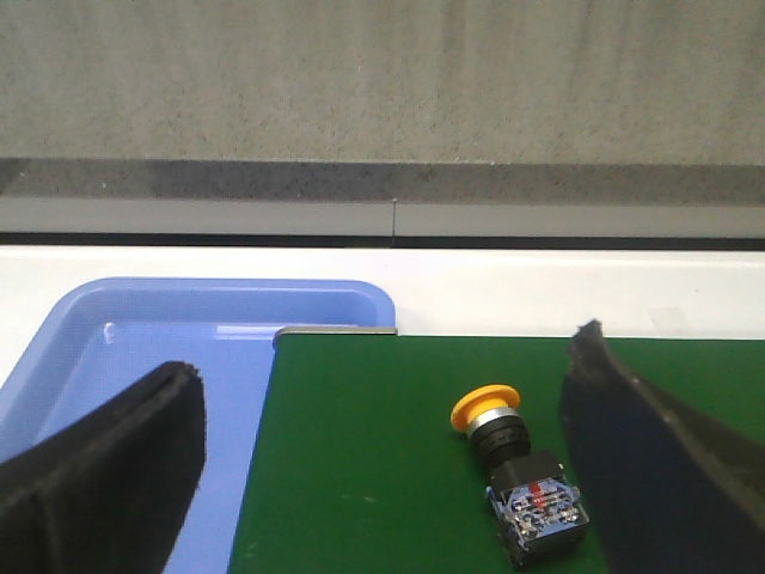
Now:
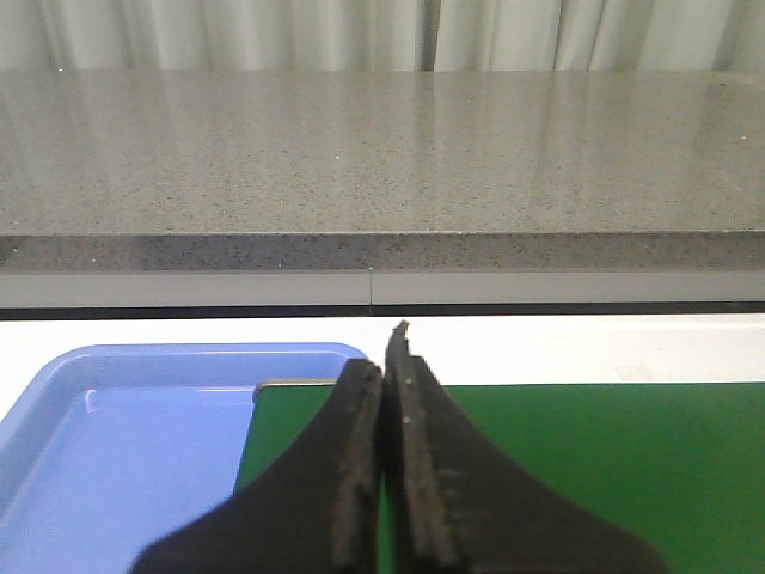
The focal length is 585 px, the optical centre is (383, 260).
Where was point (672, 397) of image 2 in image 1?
[713, 357]
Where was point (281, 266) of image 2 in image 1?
[300, 194]
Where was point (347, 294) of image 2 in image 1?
[369, 224]
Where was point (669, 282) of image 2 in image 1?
[715, 218]
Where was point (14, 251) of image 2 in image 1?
[21, 175]
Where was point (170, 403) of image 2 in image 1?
[190, 337]
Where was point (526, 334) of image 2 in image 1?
[556, 270]
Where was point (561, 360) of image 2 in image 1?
[591, 300]
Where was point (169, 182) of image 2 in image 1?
[179, 96]
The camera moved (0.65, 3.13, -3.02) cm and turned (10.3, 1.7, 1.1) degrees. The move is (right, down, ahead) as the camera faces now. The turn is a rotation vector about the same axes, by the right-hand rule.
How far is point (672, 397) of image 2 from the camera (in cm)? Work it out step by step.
Match in image 1: (713, 357)
Lens distortion: small
Without the rotation = (713, 357) rotated by (-10.3, -1.7, -1.1) degrees = (708, 460)
Shift in y = 460 - 397 = 63 px
Pixels from centre = 460 - 260 = 200 px
Depth = (focal length × move down - pixels from centre × move ahead) / shift = (585 × 3.13 - 200 × (-3.02)) / 63 = (1831.05 - (-604)) / 63 = 2435.05 / 63 = 38.7 cm
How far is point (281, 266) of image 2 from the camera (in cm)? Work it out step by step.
Match in image 1: (300, 194)
Lens distortion: small
Without the rotation = (300, 194) rotated by (-10.3, -1.7, -1.1) degrees = (282, 301)
Shift in y = 301 - 266 = 35 px
Pixels from centre = 301 - 260 = 41 px
Depth = (focal length × move down - pixels from centre × move ahead) / shift = (585 × 3.13 - 41 × (-3.02)) / 35 = (1831.05 - (-123.82)) / 35 = 1954.87 / 35 = 55.9 cm
